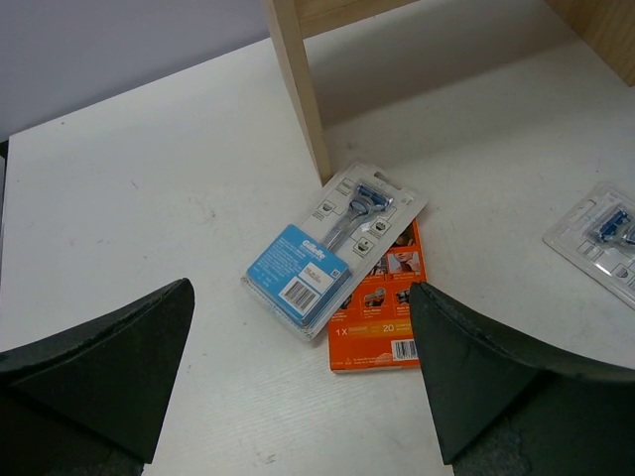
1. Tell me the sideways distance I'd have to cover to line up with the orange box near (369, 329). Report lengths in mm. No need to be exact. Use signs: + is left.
-54
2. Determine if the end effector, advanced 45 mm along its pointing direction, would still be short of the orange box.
Yes.
